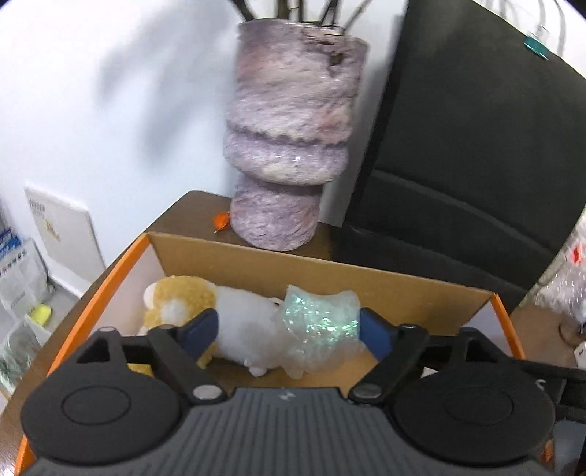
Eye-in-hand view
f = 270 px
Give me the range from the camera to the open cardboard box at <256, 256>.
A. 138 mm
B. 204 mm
B
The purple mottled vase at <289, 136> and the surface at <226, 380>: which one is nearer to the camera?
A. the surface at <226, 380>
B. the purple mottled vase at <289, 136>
A
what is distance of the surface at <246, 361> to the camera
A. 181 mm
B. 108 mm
A
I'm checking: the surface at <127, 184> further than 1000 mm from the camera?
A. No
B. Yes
A
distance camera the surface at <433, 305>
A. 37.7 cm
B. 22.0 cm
B
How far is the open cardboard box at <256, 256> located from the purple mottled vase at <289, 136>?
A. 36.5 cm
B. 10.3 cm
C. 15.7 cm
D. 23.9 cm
B
